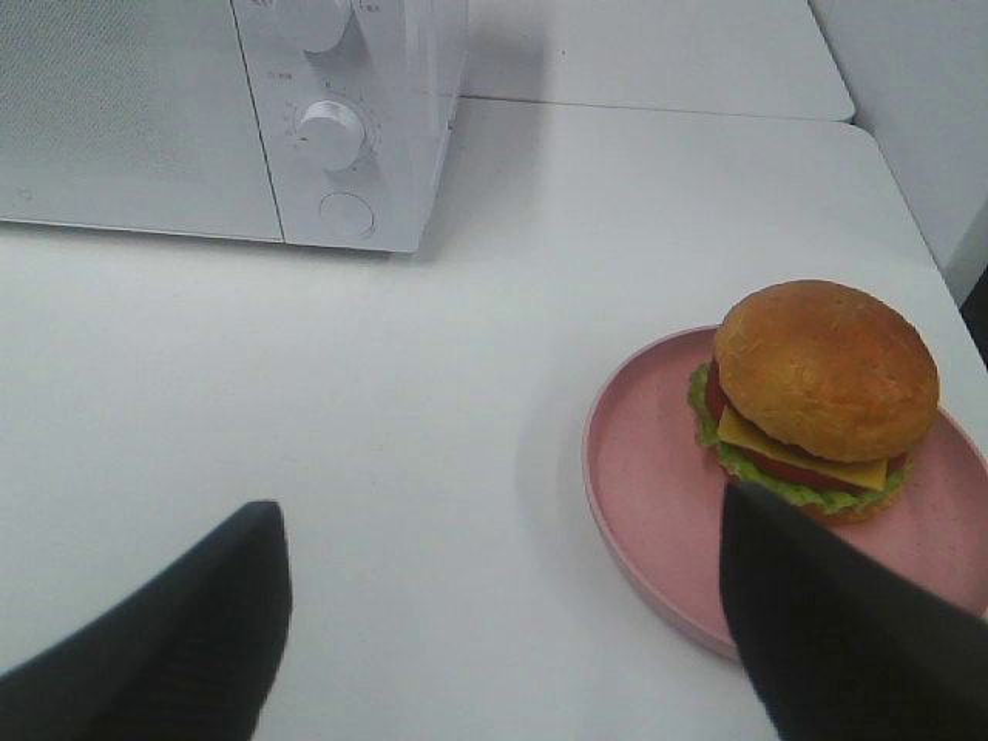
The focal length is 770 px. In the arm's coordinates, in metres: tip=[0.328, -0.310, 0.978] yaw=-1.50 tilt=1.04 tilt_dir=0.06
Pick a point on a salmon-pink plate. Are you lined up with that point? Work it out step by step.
Salmon-pink plate: pixel (650, 479)
Going straight down, the gripper lands: below the picture
Error right in the picture ≈ 0.093 m
Error up in the picture ≈ 0.161 m
Picture right, in the arm's axes = (cos(yaw), sin(yaw)) = (cos(-1.50), sin(-1.50)) = (0.071, -0.997)
Picture up, in the arm's axes = (-sin(yaw), cos(yaw)) = (0.997, 0.071)
Move = error right × picture right + error up × picture up = 0.093 × (0.071, -0.997) + 0.161 × (0.997, 0.071) = (0.167, -0.081) m
New position = tip + move = (0.328, -0.310) + (0.167, -0.081) = (0.495, -0.391) m
Length of the move = √(0.167² + (-0.081)²) = 0.186 m
Lined up (within 0.02 m)? 0.186 ≥ 0.02, so no
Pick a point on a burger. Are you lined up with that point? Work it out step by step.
Burger: pixel (818, 389)
Going straight down, the gripper lands: below the picture
Error right in the picture ≈ 0.153 m
Error up in the picture ≈ 0.163 m
Picture right, in the arm's axes = (cos(yaw), sin(yaw)) = (cos(-1.50), sin(-1.50)) = (0.071, -0.997)
Picture up, in the arm's axes = (-sin(yaw), cos(yaw)) = (0.997, 0.071)
Move = error right × picture right + error up × picture up = 0.153 × (0.071, -0.997) + 0.163 × (0.997, 0.071) = (0.173, -0.141) m
New position = tip + move = (0.328, -0.310) + (0.173, -0.141) = (0.501, -0.451) m
Length of the move = √(0.173² + (-0.141)²) = 0.223 m
Lined up (within 0.02 m)? 0.223 ≥ 0.02, so no
